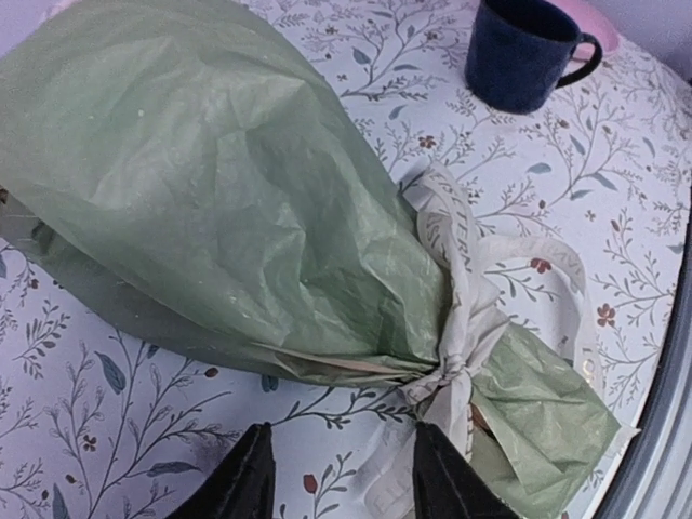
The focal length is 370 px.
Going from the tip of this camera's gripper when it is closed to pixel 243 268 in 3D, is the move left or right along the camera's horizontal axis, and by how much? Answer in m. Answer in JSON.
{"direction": "left", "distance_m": 0.043}

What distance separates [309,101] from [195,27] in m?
0.07

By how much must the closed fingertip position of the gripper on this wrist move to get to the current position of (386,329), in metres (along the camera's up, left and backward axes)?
(0.018, -0.019, -0.071)

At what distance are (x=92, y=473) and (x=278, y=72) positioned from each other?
25.9cm

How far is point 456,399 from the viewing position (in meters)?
0.14

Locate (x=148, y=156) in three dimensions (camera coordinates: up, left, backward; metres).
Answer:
(0.042, 0.083, -0.139)

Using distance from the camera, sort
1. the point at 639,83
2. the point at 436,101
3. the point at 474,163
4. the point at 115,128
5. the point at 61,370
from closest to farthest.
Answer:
1. the point at 115,128
2. the point at 61,370
3. the point at 474,163
4. the point at 436,101
5. the point at 639,83

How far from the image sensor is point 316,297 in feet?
0.55

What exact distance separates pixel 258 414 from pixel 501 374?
0.13 meters

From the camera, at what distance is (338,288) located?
164mm

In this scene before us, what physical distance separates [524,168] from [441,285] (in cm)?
15.7

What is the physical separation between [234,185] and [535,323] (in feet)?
0.63

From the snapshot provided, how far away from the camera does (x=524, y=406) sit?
6.08 inches

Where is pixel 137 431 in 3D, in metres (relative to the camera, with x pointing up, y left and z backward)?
(-0.107, 0.124, -0.181)

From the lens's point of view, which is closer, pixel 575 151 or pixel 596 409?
pixel 596 409

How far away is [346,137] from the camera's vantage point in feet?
0.55

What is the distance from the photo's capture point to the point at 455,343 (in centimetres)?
15.2

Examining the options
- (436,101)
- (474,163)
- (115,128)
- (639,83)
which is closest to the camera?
(115,128)

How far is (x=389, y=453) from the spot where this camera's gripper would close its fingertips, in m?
0.10

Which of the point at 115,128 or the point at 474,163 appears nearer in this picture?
the point at 115,128

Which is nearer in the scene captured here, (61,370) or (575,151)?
(61,370)

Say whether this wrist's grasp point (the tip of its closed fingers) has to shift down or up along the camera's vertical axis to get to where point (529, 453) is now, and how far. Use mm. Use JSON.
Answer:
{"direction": "down", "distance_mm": 38}

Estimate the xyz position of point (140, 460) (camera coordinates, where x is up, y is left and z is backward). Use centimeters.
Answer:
(-12.3, 12.1, -17.3)

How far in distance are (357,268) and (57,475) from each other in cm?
24.1

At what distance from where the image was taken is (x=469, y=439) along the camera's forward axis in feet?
0.48

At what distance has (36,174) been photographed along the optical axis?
0.12 m

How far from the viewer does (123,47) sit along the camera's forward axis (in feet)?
0.45
